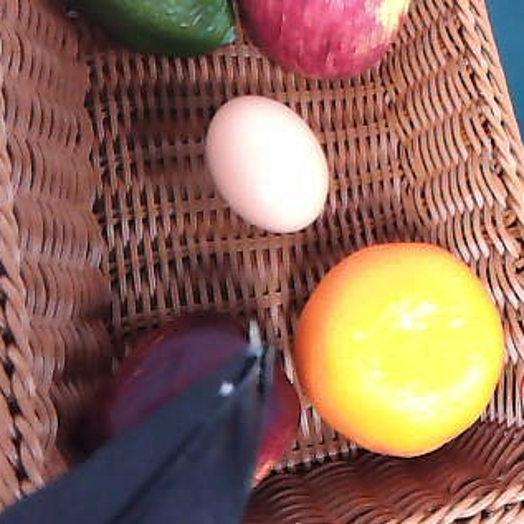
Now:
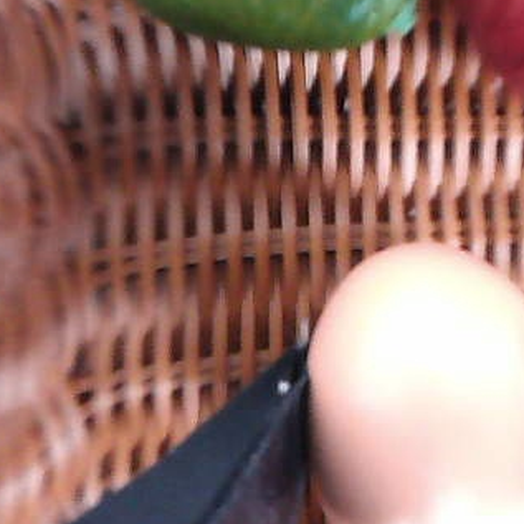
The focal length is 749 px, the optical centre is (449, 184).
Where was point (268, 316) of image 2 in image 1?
[184, 183]
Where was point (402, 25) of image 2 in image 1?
[230, 36]
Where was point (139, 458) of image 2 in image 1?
[127, 251]
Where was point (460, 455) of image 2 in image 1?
[271, 157]
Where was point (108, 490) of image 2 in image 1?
[113, 266]
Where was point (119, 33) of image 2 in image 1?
[103, 66]
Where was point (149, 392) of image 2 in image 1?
[129, 220]
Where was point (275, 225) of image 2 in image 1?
[182, 145]
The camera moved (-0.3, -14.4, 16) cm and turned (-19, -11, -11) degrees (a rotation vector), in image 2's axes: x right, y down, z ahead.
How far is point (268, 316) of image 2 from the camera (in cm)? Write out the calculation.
In image 1: (184, 183)
Lens distortion: small
Without the rotation = (184, 183) rotated by (19, 11, 11) degrees = (355, -107)
Parallax in y = -107 - 316 = -423 px
Pixels from centre = -107 - 184 = -291 px
Depth = (focal length × move down - pixels from centre × move ahead) / parallax = (749 × (-14.4) - (-291) × 16) / (-423) = (-10785.6 - (-4656)) / (-423) = -6129.6 / (-423) = 14.5 cm
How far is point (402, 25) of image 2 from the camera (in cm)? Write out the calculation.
In image 1: (230, 36)
Lens distortion: small
Without the rotation = (230, 36) rotated by (19, 11, 11) degrees = (421, -271)
Parallax in y = -271 - 25 = -296 px
Pixels from centre = -271 - 184 = -455 px
Depth = (focal length × move down - pixels from centre × move ahead) / parallax = (749 × (-14.4) - (-455) × 16) / (-296) = (-10785.6 - (-7280)) / (-296) = -3505.6 / (-296) = 11.8 cm
